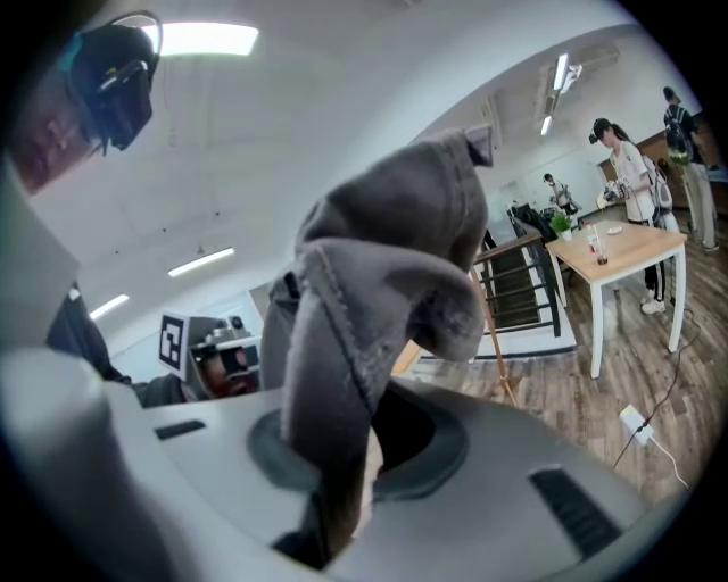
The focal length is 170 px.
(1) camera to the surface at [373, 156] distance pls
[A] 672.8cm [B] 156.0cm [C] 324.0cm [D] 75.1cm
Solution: B
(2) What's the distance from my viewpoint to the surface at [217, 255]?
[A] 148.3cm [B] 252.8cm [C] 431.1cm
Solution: B
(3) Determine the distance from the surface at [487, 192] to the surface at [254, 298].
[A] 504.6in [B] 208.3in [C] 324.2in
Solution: C
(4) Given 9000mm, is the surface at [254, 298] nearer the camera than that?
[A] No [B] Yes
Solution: B
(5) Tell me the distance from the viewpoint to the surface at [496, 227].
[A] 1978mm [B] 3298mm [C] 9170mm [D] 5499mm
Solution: D
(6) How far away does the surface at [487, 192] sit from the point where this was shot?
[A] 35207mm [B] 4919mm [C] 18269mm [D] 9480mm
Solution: B
